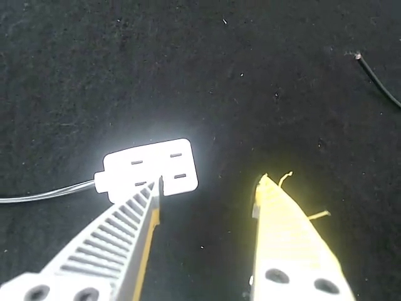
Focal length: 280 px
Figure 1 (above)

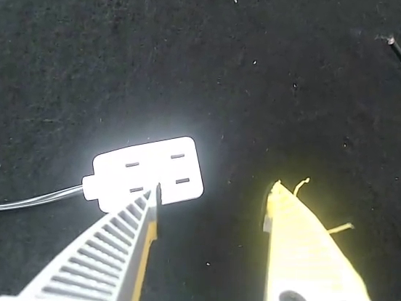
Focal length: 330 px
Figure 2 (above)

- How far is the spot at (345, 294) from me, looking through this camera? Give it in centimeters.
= 7.7
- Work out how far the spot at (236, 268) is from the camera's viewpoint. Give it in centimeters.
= 17.4
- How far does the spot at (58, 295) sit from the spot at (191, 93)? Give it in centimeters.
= 13.9
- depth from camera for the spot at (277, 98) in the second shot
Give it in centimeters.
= 19.8
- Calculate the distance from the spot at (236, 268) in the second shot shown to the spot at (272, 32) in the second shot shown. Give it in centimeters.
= 14.2
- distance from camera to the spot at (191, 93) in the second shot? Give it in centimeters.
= 19.2
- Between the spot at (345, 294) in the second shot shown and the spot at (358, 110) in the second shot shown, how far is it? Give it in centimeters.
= 15.2
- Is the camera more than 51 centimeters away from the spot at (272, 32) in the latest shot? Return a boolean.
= False
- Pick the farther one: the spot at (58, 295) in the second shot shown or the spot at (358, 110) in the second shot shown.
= spot at (358, 110) in the second shot shown
